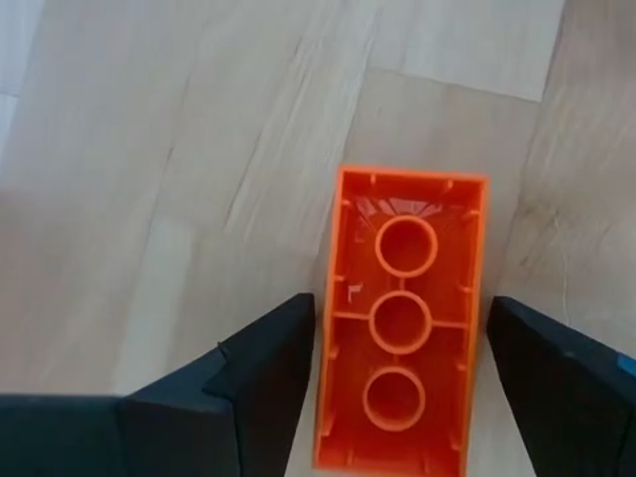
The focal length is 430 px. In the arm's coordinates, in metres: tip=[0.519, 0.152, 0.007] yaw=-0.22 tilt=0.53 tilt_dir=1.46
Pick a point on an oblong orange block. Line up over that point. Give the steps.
Oblong orange block: at (400, 339)
Where the gripper would land: (404, 317)
Error right in the image ≈ -0.002 m
Error up in the image ≈ -0.005 m
Image right, in the arm's axes = (cos(yaw), sin(yaw)) = (cos(-0.22), sin(-0.22)) = (0.976, -0.218)
Image up, in the arm's axes = (-sin(yaw), cos(yaw)) = (0.218, 0.976)
Move = error right * image right + error up * image up = -0.002 * (0.976, -0.218) + (-0.005) * (0.218, 0.976) = (-0.003, -0.004) m
Target = tip + move = (0.519, 0.152) + (-0.003, -0.004) = (0.516, 0.148) m
Distance to move = sqrt((-0.003)^2 + (-0.004)^2) = 0.005 m
Already lined up (within 0.02 m)? 0.005 < 0.02, so yes
